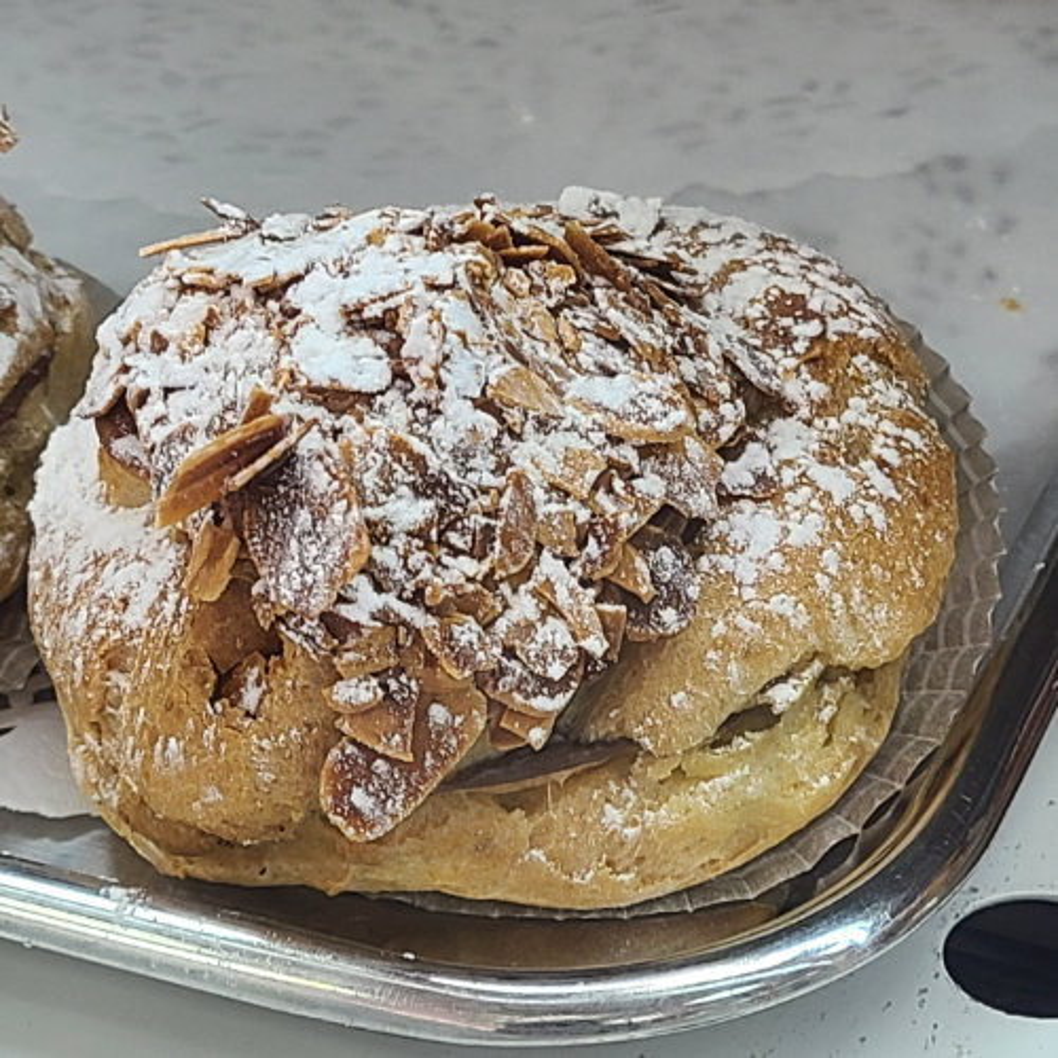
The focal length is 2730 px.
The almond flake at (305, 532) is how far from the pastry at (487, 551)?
18 millimeters
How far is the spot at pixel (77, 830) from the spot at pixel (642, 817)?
68 millimeters
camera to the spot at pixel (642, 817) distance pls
284 millimeters
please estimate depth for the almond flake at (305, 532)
267 millimeters
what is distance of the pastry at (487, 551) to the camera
271 millimeters
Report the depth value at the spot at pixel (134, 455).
287 millimeters
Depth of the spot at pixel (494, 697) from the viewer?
271 millimeters
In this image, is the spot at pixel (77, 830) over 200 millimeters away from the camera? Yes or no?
yes
